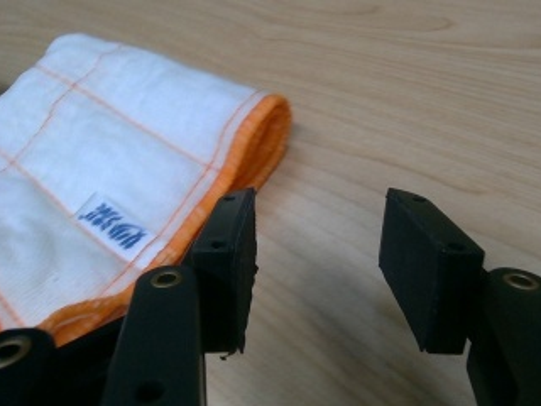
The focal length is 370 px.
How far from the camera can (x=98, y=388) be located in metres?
0.061

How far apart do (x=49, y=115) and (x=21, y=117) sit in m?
0.017

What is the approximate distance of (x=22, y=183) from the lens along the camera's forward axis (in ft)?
0.499

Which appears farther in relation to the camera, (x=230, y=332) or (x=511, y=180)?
(x=511, y=180)

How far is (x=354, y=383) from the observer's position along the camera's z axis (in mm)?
107

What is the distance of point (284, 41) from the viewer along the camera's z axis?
208 mm

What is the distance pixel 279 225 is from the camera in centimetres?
14.2

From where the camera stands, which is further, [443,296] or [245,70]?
[245,70]

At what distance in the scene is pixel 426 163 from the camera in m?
0.143

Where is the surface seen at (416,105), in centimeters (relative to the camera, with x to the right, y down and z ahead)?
(6.5, -4.3, 16.0)

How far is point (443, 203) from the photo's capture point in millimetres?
132

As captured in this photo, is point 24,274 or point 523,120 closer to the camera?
point 24,274

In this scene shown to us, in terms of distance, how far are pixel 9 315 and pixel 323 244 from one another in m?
0.103

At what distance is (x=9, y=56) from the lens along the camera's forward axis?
0.889 ft

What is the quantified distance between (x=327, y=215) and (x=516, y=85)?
0.102 metres

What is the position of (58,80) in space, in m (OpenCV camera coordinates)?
(-0.102, -0.059, 0.180)

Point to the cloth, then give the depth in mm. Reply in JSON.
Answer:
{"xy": [78, 170], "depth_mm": 150}
